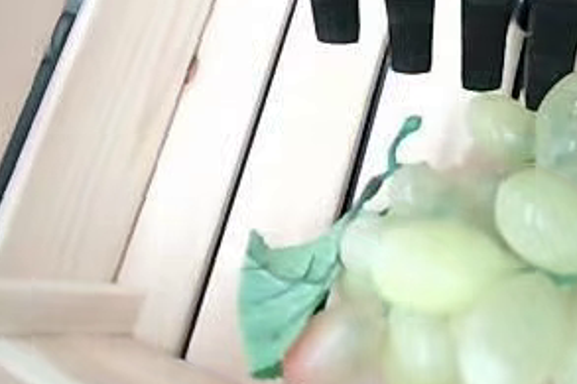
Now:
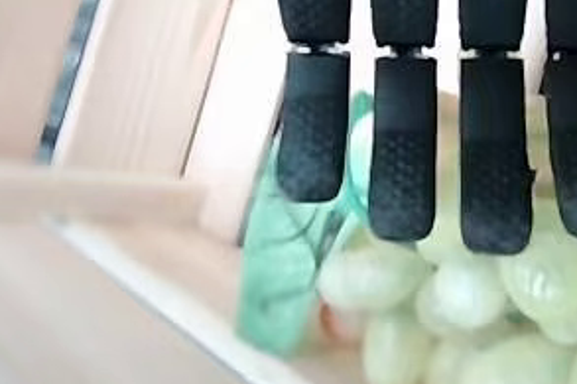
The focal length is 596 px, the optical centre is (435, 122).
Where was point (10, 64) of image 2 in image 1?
out of view
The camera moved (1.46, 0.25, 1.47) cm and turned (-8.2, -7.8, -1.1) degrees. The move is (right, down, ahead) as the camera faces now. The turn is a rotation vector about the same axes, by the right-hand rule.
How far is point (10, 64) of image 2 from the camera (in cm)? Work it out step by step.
Same point in image 1: out of view, so can't triangulate
Estimated depth ≈ 25.6 cm
